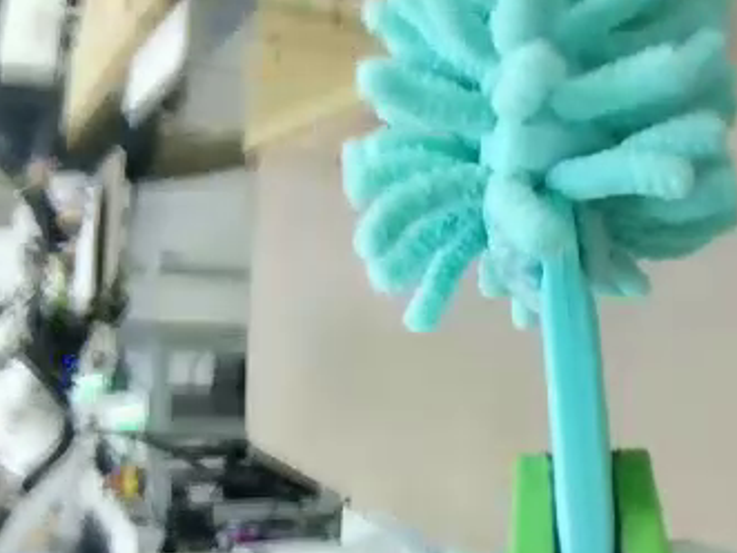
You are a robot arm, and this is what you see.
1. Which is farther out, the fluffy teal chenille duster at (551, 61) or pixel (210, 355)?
Of the fluffy teal chenille duster at (551, 61) and pixel (210, 355), the more distant from the viewpoint is pixel (210, 355).
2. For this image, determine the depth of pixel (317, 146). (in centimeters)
From the lens, pixel (317, 146) is about 106.2 cm away.
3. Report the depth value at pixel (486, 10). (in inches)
In camera coordinates, pixel (486, 10) has a depth of 5.7 in.
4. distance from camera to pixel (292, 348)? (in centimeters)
Measured from the camera, pixel (292, 348) is 108.1 cm away.
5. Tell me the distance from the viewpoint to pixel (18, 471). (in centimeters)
From the lens, pixel (18, 471) is about 104.5 cm away.
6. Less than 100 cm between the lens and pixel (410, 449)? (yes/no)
Yes
